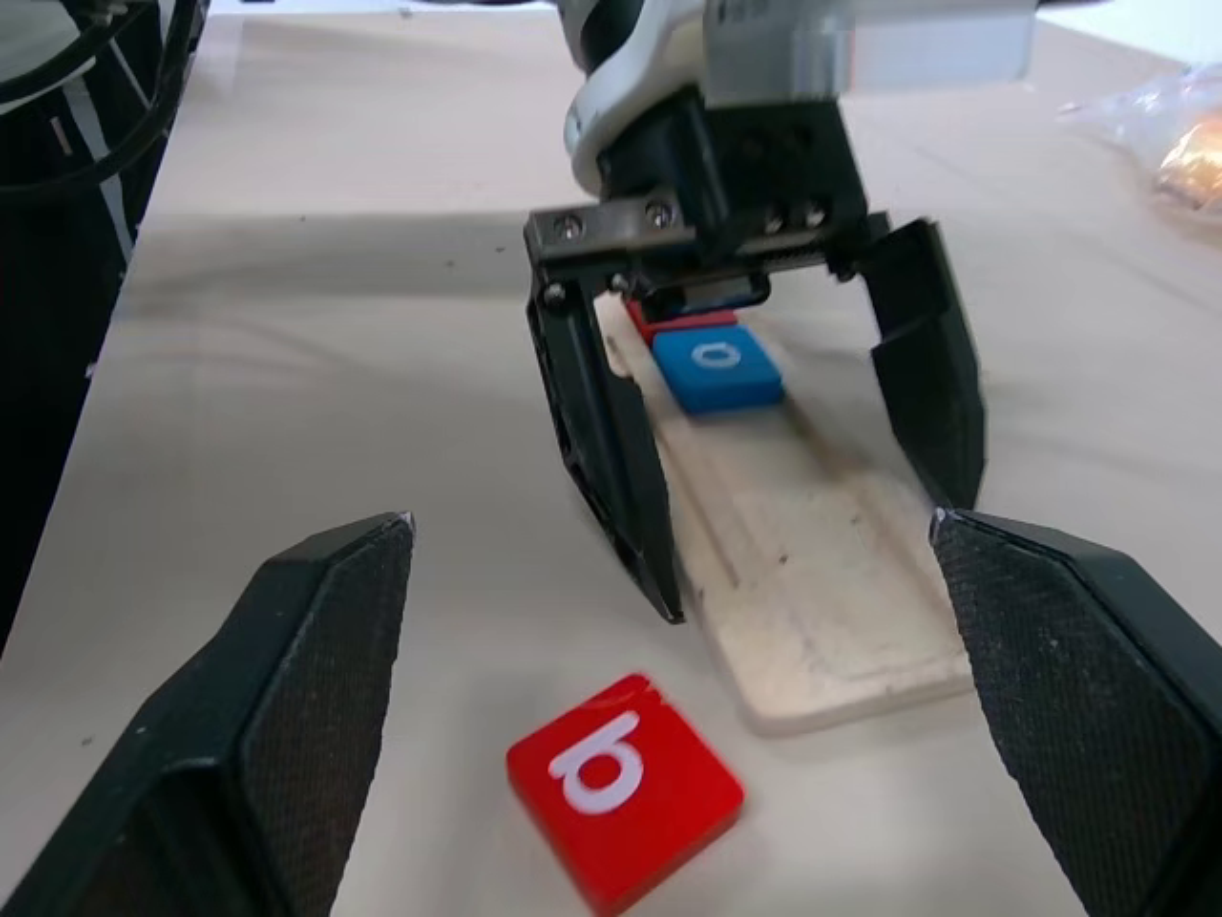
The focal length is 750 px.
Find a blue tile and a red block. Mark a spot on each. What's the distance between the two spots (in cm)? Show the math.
Blue tile: pixel (715, 367), depth ≈ 22.0 cm
Red block: pixel (625, 791), depth ≈ 12.6 cm
Difference across the image ≈ 8.8 cm
Depth difference = 22.0 - 12.6 = 9.4 cm
Total distance = √(difference across the image² + depth difference²) = √(8.8² + 9.4²) = 12.9 cm
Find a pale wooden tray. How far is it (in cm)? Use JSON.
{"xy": [816, 593], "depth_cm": 16.6}
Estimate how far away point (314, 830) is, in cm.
6.8
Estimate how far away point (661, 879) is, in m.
0.121
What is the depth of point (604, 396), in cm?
15.8
